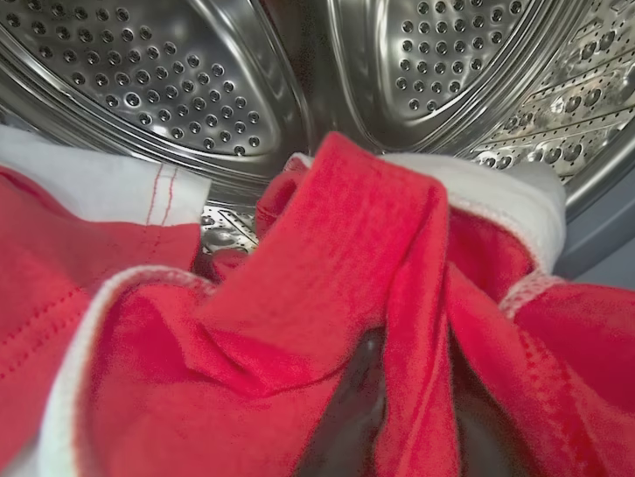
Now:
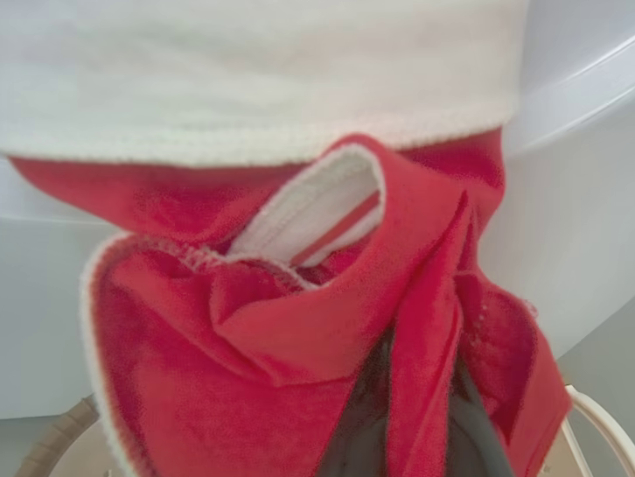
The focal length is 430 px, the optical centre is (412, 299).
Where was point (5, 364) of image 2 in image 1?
out of view
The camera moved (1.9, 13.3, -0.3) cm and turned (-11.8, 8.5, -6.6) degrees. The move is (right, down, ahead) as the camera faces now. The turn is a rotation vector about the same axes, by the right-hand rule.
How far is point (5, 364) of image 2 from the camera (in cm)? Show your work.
Match in image 1: out of view, so can't triangulate
Estimated depth ≈ 22.8 cm
